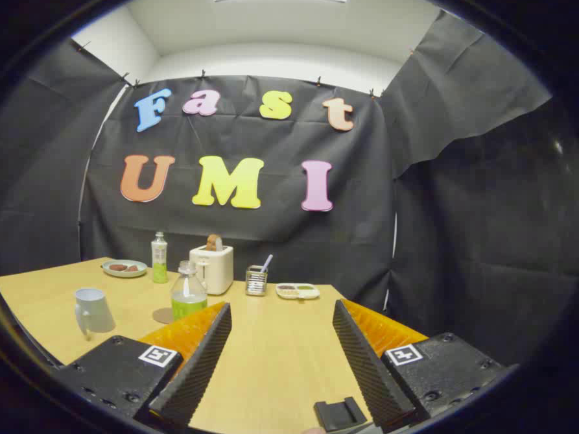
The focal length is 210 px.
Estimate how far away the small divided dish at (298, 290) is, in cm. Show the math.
Real size ~ 15.8 cm
Edge pixels: (275, 291), (319, 291)
Size in pixels = 319 - 275 = 44 px
Distance = focal length * real size / size in pixels = 210 * 15.8 / 44 = 75.4 cm
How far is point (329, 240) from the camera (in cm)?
99.0
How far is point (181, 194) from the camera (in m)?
0.958
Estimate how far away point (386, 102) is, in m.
0.962
